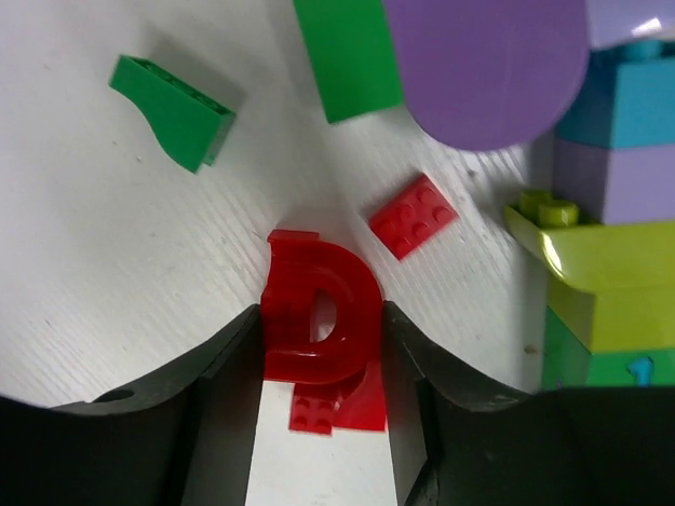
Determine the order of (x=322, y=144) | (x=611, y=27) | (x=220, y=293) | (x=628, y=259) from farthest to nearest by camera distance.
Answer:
(x=220, y=293)
(x=322, y=144)
(x=628, y=259)
(x=611, y=27)

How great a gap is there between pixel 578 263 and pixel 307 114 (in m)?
0.088

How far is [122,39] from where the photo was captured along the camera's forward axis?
0.126 meters

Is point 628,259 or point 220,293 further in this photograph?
point 220,293

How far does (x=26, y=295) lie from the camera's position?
0.521 ft

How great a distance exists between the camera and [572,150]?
11.9 centimetres

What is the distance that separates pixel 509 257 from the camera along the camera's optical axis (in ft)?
0.471

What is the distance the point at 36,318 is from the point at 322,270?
11.7cm

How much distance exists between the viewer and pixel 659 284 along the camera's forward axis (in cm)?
11.2

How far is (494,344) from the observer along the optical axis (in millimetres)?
156

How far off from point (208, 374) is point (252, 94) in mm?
86

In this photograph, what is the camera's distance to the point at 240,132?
5.27 inches

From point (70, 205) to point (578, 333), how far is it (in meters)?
0.170

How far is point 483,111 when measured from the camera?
94mm

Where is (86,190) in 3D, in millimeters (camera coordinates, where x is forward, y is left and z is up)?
(143, 84, 21)

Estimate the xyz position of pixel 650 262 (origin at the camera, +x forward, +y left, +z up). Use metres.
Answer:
(0.110, -0.082, -0.003)

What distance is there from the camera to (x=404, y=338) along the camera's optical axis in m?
0.107

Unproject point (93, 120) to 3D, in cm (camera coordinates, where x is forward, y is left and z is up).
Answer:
(13.5, 7.8, 4.2)

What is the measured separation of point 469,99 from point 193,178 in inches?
3.52

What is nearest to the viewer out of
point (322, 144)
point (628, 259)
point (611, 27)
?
point (611, 27)

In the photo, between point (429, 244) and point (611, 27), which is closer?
point (611, 27)

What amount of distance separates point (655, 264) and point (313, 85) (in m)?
0.106

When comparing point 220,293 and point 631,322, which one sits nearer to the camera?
point 631,322
